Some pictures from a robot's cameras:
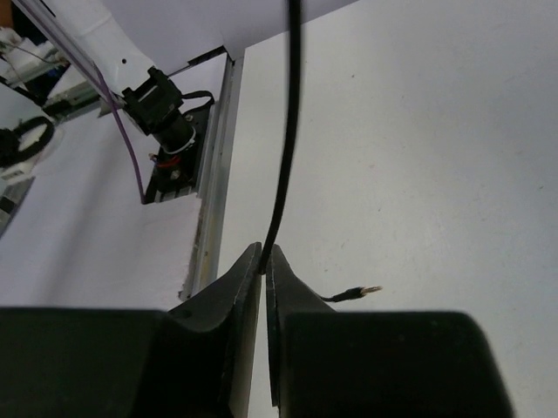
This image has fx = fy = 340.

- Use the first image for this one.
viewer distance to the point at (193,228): 19 inches
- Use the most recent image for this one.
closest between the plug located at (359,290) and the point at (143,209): The plug located at (359,290)
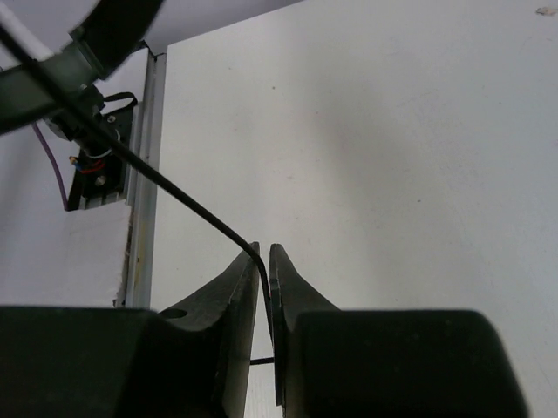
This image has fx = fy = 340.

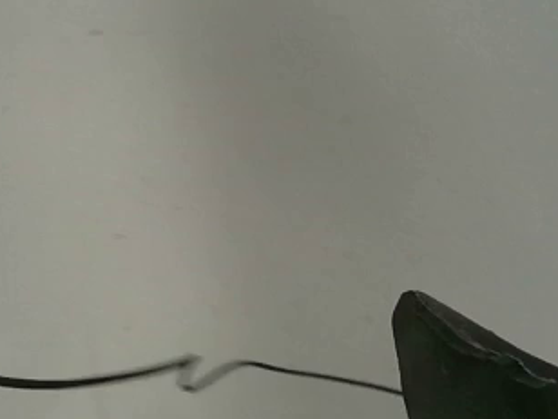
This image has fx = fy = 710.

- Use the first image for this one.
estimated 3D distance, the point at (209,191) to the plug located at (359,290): 11 inches
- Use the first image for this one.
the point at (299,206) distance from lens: 17 inches
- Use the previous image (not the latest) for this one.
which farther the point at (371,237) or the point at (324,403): The point at (371,237)
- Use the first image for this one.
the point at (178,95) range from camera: 21 inches
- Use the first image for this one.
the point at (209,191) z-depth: 21 inches
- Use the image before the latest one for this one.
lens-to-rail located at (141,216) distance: 20 inches
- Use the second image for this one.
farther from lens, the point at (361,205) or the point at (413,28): The point at (413,28)
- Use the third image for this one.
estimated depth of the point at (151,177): 20 inches
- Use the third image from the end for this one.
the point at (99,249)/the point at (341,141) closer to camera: The point at (341,141)
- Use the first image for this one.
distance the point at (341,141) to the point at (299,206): 4 inches
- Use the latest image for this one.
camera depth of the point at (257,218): 19 inches
